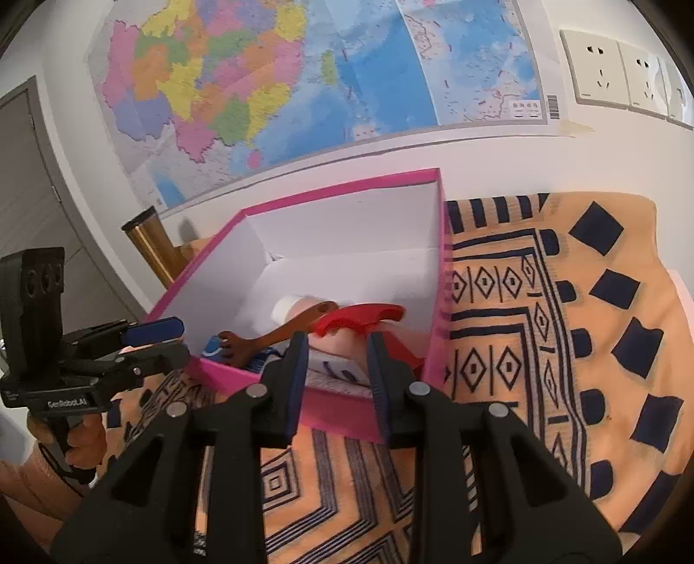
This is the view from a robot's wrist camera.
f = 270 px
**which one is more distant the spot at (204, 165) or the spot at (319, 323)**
Out of the spot at (204, 165) and the spot at (319, 323), the one further from the camera is the spot at (204, 165).

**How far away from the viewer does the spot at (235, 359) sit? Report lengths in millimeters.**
The spot at (235, 359) appears at a camera distance of 242 mm.

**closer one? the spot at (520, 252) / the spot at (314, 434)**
Measured from the camera, the closer of the spot at (520, 252) and the spot at (314, 434) is the spot at (314, 434).

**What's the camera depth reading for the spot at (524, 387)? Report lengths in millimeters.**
The distance from the camera to the spot at (524, 387) is 155 mm.

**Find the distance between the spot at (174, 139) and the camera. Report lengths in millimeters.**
The spot at (174, 139) sits 406 mm from the camera.

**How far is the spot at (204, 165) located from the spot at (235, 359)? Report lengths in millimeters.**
The spot at (235, 359) lies at a distance from the spot at (204, 165) of about 367 mm.

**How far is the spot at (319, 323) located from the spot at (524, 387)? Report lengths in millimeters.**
Taking depth into account, the spot at (319, 323) and the spot at (524, 387) are 176 mm apart.

